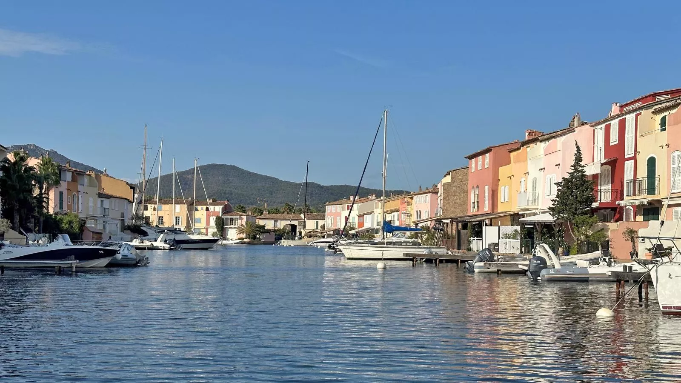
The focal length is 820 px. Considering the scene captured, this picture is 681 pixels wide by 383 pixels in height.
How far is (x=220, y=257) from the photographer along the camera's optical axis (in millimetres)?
77375

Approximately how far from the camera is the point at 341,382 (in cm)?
1455

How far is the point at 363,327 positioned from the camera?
2175 centimetres

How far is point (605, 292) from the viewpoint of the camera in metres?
33.8

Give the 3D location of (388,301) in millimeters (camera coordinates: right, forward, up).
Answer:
(1729, 29516, -3958)

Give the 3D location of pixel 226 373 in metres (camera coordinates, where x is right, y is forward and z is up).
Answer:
(-2.14, 15.33, -3.41)

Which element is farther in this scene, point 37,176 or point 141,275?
point 37,176

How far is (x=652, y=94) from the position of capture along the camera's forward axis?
51.3m

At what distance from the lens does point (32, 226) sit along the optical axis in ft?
231

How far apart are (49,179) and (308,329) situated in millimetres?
56137

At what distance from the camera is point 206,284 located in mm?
37438

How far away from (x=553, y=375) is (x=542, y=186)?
47.9 metres

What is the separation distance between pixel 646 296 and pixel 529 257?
22760mm

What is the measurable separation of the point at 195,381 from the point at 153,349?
144 inches

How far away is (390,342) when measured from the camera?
62.6 feet

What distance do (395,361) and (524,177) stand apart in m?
52.1

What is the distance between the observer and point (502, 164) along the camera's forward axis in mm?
72812

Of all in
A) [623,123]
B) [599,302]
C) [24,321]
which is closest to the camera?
[24,321]

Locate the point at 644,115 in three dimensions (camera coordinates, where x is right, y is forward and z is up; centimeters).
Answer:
(1798, 4831, 452)

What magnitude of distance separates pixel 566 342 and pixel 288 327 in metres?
7.14

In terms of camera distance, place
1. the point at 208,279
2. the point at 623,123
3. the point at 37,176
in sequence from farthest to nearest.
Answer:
the point at 37,176 → the point at 623,123 → the point at 208,279

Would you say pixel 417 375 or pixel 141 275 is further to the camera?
pixel 141 275

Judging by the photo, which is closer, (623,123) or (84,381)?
(84,381)
